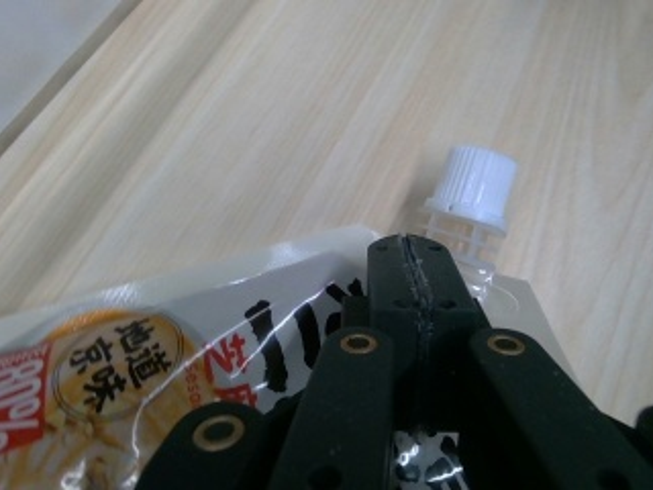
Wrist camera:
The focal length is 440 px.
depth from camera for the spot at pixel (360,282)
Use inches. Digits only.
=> 3.8
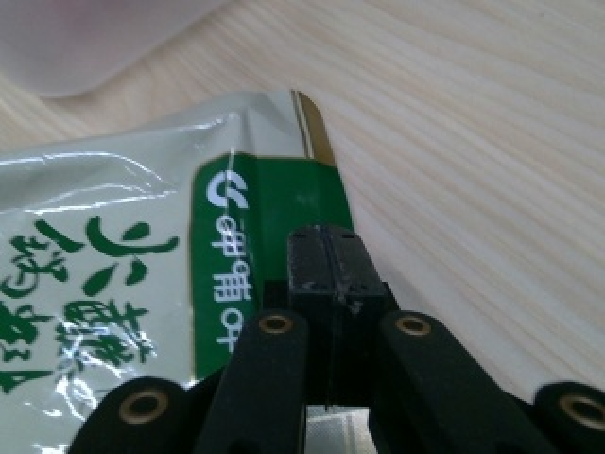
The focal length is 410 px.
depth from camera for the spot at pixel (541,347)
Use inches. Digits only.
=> 4.7
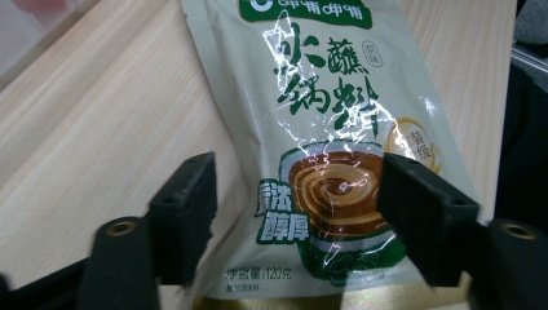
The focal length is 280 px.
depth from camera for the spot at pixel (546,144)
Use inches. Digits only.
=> 8.3
